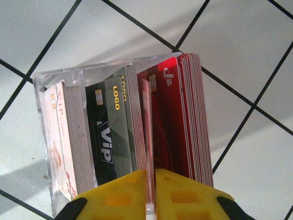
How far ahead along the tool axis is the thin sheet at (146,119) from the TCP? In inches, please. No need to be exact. 1 inch
